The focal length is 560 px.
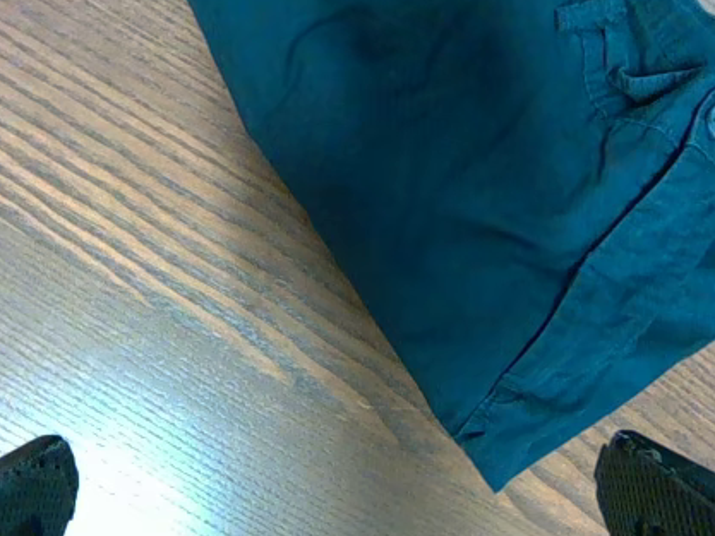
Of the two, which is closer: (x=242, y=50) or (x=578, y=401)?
(x=242, y=50)

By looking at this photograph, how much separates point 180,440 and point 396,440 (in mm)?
104

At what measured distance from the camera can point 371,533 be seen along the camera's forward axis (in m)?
0.270

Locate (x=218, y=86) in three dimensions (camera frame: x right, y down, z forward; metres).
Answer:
(-0.071, -0.092, 0.279)

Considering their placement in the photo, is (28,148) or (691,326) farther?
(691,326)

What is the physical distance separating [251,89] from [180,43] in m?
0.053

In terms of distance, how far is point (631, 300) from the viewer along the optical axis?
27.5cm

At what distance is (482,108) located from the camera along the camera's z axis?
0.283 meters

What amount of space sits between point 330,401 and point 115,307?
0.111m

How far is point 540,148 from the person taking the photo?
285mm

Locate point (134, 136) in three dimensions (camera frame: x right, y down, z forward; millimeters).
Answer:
(-109, -64, 267)

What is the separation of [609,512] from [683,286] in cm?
23.3

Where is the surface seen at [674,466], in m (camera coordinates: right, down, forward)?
(0.045, 0.029, 0.081)

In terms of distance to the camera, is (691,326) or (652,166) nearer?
(652,166)

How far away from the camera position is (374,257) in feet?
0.851

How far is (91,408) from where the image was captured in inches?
9.77

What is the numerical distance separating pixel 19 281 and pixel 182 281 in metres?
0.072

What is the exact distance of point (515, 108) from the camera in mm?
287

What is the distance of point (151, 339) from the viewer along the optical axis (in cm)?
25.8

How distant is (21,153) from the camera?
25.4cm

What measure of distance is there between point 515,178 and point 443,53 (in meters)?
0.071
